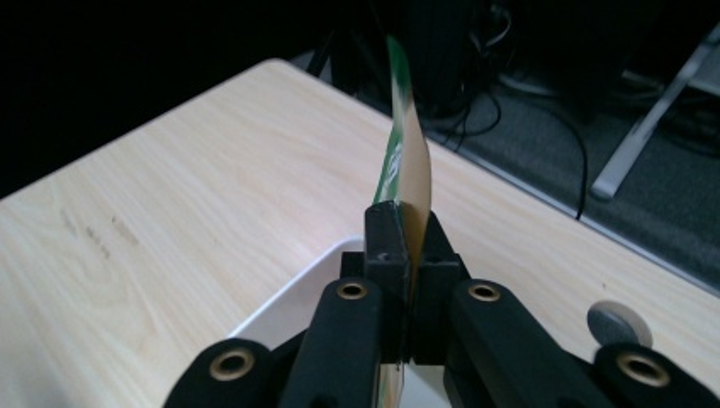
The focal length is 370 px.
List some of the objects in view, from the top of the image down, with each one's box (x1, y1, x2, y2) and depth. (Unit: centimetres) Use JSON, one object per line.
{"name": "black cable", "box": [423, 92, 503, 153], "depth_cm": 142.7}
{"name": "black cable", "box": [530, 102, 589, 221], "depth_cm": 127.1}

